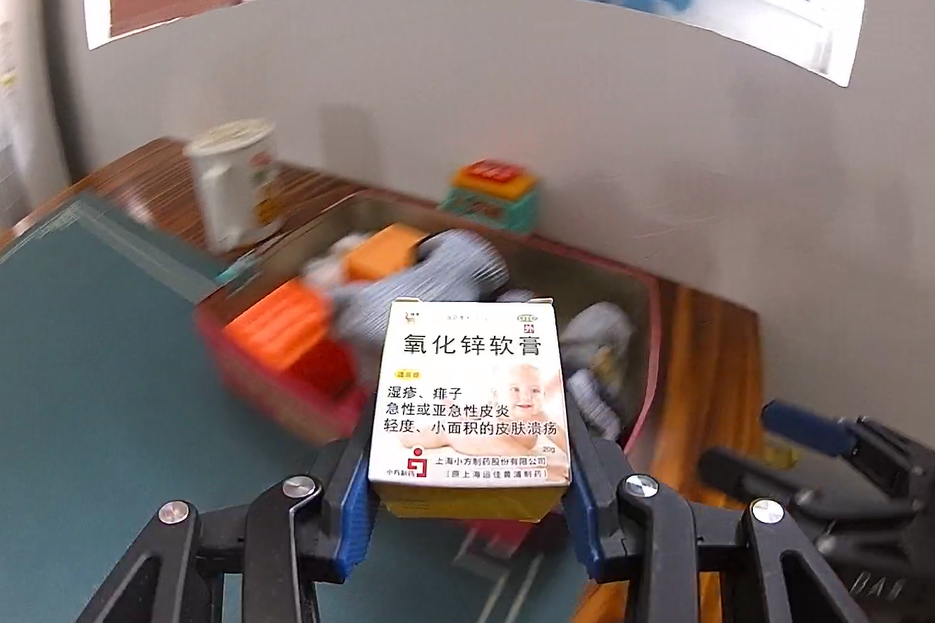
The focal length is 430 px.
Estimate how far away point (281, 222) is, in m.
0.40
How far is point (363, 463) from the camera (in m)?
0.09
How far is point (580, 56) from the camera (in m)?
0.31
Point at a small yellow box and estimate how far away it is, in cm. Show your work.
Location: (470, 439)
Opposite edges: (375, 410), (565, 410)
Apparent size = 565 - 375 = 190 px
Physical size ≈ 4.2 cm
Distance = focal length · physical size / apparent size = 430 · 4.2 / 190 = 9.5 cm
